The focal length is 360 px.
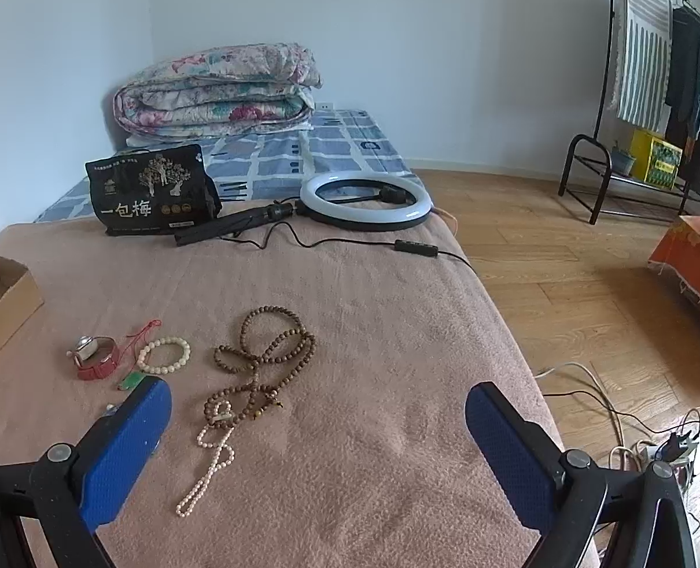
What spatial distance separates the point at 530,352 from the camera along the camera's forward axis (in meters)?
0.832

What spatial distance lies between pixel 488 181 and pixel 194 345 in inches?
69.51

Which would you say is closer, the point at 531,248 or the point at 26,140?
the point at 26,140

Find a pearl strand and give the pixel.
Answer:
(216, 464)

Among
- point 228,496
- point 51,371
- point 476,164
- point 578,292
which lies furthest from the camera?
point 476,164

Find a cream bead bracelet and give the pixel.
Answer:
(164, 355)

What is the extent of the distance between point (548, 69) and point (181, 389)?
2148 mm

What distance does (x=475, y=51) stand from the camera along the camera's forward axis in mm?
1424

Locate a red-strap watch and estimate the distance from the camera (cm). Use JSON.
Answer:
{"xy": [97, 358], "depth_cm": 34.2}

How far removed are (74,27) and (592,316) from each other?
1898 mm

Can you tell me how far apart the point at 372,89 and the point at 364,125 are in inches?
15.42

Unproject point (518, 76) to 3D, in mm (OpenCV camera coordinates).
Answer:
(925, -1085, 1508)

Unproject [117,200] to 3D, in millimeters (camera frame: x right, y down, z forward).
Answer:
(-409, -149, 521)

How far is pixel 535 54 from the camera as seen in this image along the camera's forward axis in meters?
1.423

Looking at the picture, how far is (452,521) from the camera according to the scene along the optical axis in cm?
23.8

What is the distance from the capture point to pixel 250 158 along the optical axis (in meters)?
0.942

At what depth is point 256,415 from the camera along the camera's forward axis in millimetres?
312

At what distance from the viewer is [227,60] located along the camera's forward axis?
0.962 metres

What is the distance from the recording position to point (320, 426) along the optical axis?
312 mm

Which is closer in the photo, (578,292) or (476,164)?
(578,292)

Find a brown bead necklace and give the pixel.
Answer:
[269,354]

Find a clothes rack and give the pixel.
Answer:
[660, 106]

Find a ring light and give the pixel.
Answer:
(366, 201)
